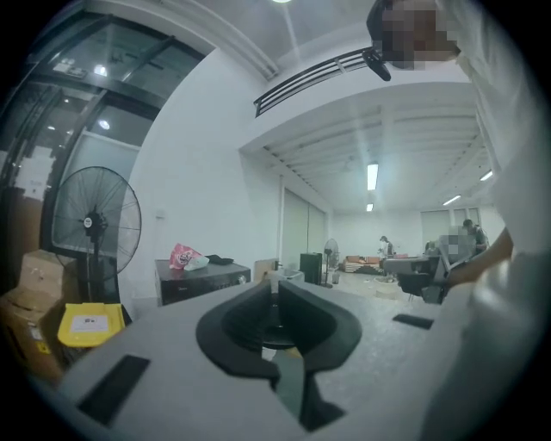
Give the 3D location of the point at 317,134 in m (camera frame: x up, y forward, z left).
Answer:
(1.262, 1.730, -0.670)

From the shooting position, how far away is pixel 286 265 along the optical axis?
117.58 inches

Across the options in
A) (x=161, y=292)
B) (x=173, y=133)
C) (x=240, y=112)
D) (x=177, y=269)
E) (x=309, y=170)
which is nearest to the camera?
(x=161, y=292)

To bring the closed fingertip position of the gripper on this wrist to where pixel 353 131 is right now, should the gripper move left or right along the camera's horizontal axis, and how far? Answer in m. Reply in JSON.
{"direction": "right", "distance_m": 1.162}

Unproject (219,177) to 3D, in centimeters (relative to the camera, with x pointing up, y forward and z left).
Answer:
(52.5, 160.5, 71.2)

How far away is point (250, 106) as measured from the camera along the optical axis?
6.748ft

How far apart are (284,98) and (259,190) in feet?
5.28

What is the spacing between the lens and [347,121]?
138.0 cm

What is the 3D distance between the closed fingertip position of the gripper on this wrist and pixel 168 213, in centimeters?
148.6

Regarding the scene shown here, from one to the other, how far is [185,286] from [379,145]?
9.597 ft

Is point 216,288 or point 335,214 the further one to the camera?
point 335,214

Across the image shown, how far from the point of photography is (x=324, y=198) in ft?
15.11

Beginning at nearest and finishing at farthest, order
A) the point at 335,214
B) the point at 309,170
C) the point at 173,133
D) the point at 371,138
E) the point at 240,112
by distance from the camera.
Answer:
the point at 173,133
the point at 371,138
the point at 240,112
the point at 309,170
the point at 335,214

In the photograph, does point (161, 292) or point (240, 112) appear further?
point (240, 112)

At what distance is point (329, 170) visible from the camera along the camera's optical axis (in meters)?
2.72

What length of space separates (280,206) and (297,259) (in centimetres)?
169.0

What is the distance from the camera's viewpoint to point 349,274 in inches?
181.04

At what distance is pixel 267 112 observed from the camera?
1.55 m

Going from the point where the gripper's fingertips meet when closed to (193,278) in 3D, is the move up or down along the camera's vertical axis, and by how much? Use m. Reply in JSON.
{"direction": "down", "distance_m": 0.278}

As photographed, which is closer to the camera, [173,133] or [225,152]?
[173,133]

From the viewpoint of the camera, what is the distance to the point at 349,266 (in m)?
4.89

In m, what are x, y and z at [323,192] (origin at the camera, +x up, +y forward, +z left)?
(0.825, 4.067, -1.642)

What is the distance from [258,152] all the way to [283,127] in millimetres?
820

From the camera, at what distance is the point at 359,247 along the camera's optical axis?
200.76 inches

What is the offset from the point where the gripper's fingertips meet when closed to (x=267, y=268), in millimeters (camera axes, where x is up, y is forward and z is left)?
(-830, 2062, 110)

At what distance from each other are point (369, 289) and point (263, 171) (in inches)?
160.83

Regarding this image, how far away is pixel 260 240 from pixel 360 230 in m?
5.11
